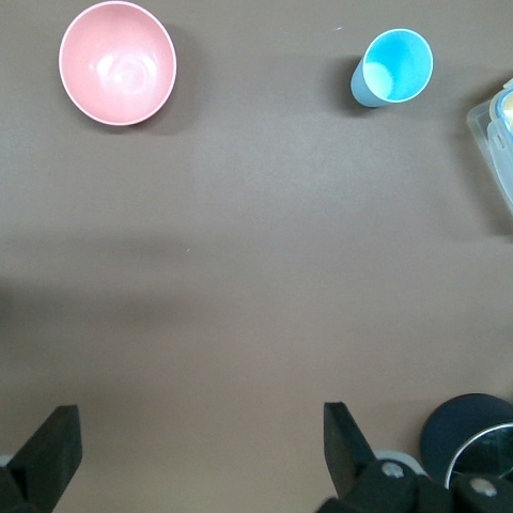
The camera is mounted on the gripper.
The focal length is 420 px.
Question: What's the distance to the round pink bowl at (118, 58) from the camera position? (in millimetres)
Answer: Close to 509 millimetres.

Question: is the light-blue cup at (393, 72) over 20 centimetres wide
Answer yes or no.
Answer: no

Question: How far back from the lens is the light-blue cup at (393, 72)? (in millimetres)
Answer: I'd say 516 millimetres.

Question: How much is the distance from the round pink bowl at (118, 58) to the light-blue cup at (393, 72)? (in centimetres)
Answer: Looks like 34.5 centimetres.

